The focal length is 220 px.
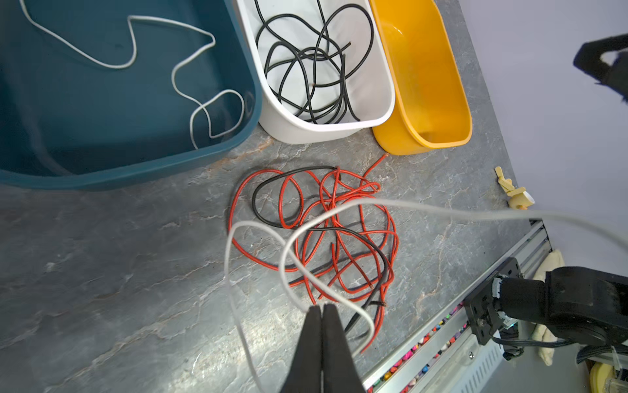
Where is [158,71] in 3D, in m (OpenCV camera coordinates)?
(-0.144, -0.103, 0.198)

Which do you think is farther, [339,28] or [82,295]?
[339,28]

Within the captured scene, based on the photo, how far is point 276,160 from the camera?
0.798ft

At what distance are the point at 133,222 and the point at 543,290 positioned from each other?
0.532 meters

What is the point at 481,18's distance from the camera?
22.10 inches

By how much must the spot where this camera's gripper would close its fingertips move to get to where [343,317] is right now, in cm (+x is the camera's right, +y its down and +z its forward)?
(2.9, 7.8, 15.3)

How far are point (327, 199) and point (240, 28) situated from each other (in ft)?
0.538

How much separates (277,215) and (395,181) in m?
0.189

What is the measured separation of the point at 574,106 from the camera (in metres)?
0.475

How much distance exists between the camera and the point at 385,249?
0.295 meters

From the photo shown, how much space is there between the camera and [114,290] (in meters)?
0.162

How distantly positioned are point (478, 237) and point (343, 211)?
303 mm

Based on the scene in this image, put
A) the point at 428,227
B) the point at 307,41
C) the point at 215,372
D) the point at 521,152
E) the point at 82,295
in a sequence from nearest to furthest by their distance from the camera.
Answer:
the point at 82,295, the point at 215,372, the point at 307,41, the point at 428,227, the point at 521,152

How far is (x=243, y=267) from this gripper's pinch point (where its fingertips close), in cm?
13.3

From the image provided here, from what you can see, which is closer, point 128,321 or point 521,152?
point 128,321

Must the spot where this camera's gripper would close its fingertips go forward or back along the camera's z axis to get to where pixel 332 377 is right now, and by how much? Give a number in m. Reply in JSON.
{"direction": "back", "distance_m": 0.035}

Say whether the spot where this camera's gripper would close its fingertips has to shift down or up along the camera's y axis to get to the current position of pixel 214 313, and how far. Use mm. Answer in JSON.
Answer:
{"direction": "down", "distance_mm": 46}

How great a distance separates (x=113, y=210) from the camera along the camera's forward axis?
6.70 inches

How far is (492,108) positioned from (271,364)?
2.268 ft

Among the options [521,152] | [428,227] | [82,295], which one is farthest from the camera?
[521,152]

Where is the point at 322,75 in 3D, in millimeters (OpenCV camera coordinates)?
(5, -146, 293)

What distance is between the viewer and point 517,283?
36.6 cm

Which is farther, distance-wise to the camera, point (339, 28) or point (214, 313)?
point (339, 28)

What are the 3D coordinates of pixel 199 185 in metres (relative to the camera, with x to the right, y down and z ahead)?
(-0.109, -0.007, 0.202)

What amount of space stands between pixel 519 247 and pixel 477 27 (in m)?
0.518

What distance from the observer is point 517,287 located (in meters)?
0.361

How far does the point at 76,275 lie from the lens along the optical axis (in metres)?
0.154
